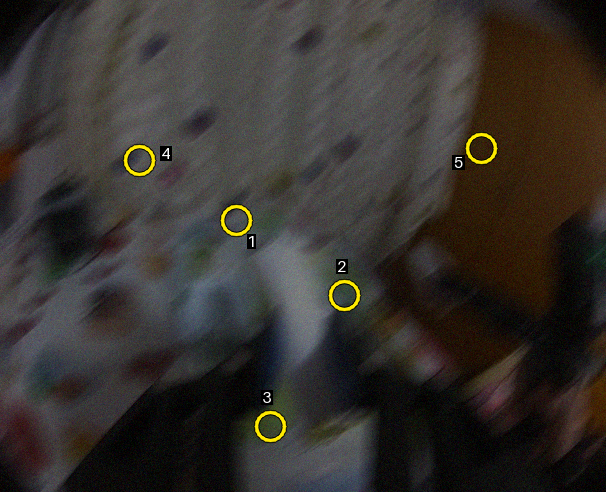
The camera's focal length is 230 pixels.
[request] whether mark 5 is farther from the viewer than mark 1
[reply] yes
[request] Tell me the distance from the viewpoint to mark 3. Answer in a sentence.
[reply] The camera is 5.8 inches from mark 3.
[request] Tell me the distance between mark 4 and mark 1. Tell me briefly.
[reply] Somewhere around 11.1 inches.
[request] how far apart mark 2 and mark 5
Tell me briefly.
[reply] Estimated: 34.2 inches.
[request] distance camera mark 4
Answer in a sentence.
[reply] Mark 4 sits about 15.9 inches away.
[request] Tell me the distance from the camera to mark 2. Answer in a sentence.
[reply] I'd estimate 14.0 inches.
